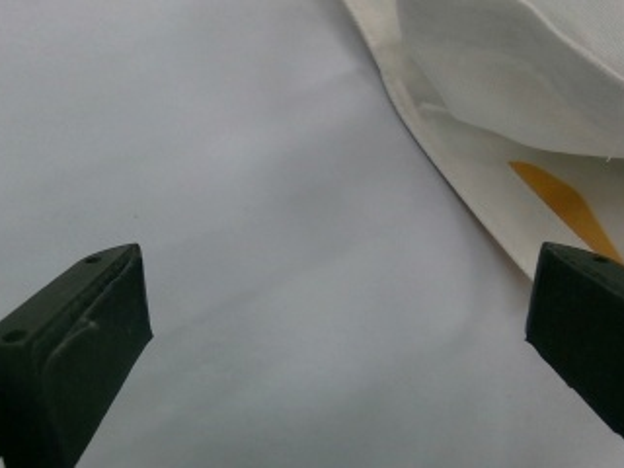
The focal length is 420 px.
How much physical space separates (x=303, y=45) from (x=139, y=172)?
3.74 inches

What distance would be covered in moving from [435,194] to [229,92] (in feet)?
0.322

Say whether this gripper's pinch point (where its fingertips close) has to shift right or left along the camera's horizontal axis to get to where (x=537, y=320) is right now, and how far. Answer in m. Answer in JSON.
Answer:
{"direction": "right", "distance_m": 0.046}

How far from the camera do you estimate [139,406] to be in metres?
0.133

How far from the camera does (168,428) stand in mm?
133

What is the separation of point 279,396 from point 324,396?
16 mm

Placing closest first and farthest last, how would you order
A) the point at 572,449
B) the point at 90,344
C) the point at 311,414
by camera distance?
the point at 90,344
the point at 311,414
the point at 572,449

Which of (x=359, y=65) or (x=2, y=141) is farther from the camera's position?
(x=359, y=65)

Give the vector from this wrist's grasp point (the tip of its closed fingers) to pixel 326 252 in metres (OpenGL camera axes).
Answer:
(0.001, 0.000, -0.050)

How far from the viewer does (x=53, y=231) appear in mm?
142

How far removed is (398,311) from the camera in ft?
0.539

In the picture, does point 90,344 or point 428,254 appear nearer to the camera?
point 90,344

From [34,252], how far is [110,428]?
63 mm

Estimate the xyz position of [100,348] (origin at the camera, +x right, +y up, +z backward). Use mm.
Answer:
(-37, -20, -71)

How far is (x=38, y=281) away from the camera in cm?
13.6

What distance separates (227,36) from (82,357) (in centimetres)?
16.0

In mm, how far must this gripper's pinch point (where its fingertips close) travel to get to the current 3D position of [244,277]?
50

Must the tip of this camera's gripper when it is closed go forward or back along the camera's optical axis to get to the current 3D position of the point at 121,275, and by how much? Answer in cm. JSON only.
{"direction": "back", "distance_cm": 3.5}

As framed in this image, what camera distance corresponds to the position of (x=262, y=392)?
0.470 feet

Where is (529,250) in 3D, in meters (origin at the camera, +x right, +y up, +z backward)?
(0.085, -0.006, -0.169)

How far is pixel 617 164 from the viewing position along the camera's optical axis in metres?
0.159

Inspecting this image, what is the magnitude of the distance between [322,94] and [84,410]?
0.156 metres

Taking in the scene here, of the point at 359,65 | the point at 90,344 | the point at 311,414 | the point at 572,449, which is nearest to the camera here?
the point at 90,344

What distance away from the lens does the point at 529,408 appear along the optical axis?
16.6 cm

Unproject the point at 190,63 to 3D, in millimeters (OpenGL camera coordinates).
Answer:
(-51, 72, -176)

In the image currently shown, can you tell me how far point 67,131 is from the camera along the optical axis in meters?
0.154
